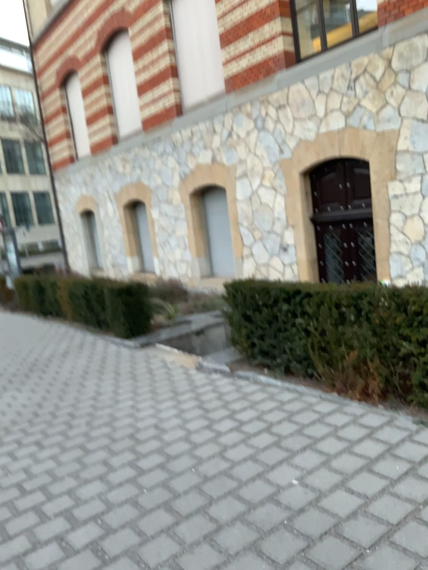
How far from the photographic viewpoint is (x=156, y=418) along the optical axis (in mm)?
3600

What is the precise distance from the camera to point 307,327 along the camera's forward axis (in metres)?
3.90

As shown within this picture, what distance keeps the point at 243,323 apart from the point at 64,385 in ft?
5.89

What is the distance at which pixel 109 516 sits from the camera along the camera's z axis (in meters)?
2.49

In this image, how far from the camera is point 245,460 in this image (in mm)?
2771

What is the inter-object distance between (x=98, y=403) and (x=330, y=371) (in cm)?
194

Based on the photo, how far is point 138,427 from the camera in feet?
11.5

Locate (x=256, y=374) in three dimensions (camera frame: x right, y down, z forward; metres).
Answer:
(0.40, 0.87, 4.38)

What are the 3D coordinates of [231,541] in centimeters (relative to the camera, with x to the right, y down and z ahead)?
(8, 112, 205)

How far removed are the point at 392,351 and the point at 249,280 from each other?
5.16 feet

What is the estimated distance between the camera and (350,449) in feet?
8.83

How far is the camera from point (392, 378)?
329 cm

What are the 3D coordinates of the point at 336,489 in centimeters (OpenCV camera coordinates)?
(61, 104, 236)

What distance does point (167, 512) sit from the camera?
2.42 meters

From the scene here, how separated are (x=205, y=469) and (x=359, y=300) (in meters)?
1.60

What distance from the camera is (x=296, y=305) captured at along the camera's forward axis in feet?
12.9

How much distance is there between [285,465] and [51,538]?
125 centimetres
